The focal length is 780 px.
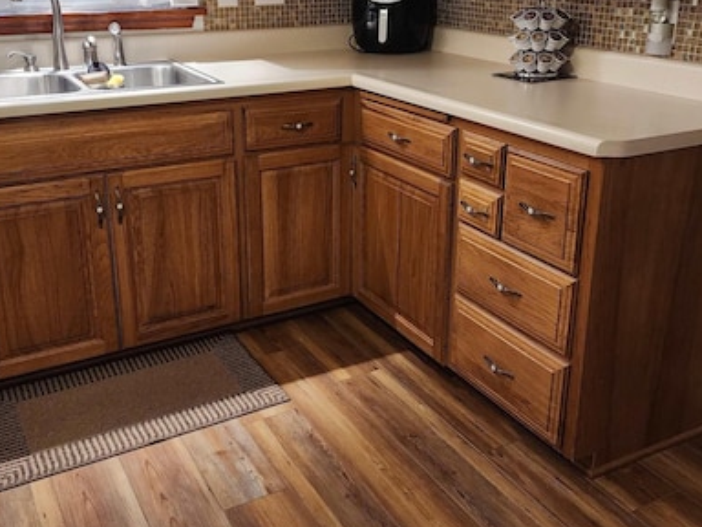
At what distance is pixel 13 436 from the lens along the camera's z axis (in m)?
2.14

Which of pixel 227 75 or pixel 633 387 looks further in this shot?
pixel 227 75

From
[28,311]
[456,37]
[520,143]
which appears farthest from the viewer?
[456,37]

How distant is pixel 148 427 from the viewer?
2.20 m

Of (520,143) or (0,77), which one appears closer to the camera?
(520,143)

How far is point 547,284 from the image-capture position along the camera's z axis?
1.92m

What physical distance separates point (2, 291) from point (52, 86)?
0.72 meters

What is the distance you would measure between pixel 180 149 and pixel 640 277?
52.6 inches

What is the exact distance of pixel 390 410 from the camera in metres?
2.29

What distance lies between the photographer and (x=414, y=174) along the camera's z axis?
7.65 feet

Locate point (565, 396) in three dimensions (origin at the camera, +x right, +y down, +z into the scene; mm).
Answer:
(525, 320, 1955)

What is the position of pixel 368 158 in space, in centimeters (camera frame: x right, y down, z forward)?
(6, -35, 255)

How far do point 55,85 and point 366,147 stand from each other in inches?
41.2

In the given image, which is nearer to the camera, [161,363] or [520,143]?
[520,143]

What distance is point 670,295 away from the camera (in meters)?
1.94

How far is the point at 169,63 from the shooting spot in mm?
2707

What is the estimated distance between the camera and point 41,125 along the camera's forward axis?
209 centimetres

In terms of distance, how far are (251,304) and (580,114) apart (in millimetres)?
1275

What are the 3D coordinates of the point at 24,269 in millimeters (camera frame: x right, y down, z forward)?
(-938, 17, 2218)

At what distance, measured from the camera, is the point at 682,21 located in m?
2.13

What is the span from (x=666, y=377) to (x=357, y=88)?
126 cm

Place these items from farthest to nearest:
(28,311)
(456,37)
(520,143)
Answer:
(456,37)
(28,311)
(520,143)

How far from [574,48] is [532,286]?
2.98ft
